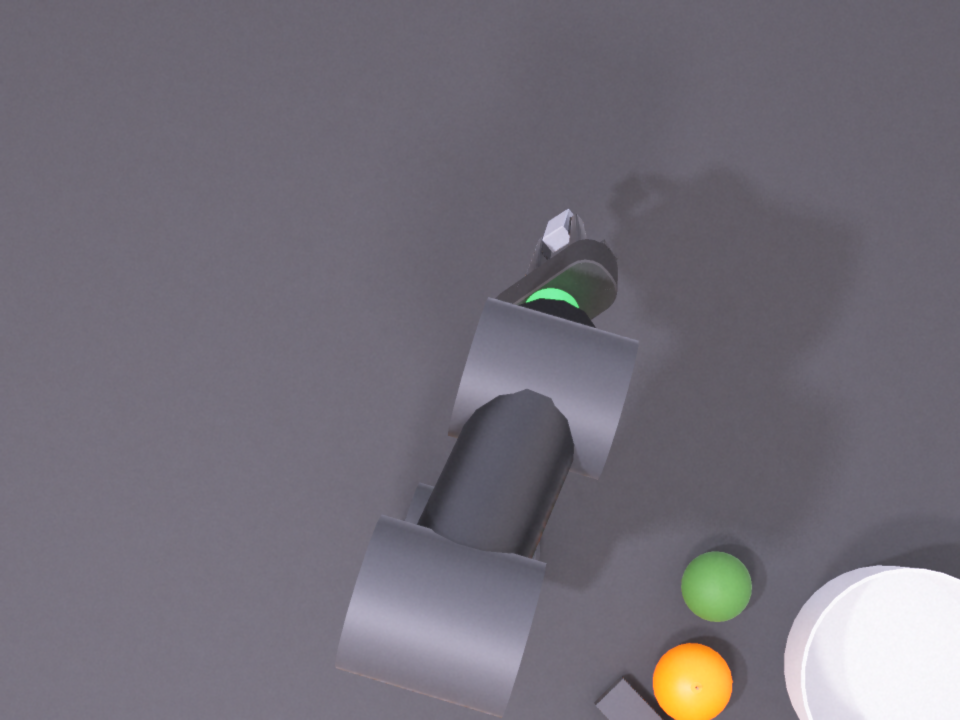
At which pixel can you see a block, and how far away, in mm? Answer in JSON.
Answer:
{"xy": [558, 231], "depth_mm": 1491}

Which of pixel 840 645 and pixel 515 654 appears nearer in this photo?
pixel 515 654

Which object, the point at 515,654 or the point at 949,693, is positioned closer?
the point at 515,654

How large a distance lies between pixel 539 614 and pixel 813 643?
26.6 centimetres

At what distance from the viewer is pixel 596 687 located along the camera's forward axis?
5.457 feet

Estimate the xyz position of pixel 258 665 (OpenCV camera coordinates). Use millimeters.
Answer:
(-216, 297, 1670)

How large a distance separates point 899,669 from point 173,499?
724mm

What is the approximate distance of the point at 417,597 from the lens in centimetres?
107.4

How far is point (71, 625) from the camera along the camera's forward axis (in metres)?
1.676

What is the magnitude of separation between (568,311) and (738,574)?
45.1 cm

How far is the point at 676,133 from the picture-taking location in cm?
170.0

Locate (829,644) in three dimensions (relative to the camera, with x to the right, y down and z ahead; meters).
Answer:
(0.338, 0.275, 1.659)

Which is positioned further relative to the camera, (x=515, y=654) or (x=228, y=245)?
(x=228, y=245)

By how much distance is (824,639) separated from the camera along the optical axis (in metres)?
1.659

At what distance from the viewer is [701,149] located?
1.698 meters

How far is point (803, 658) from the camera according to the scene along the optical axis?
1548 millimetres

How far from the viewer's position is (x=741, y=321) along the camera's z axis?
168.6cm

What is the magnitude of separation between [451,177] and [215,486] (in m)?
0.383
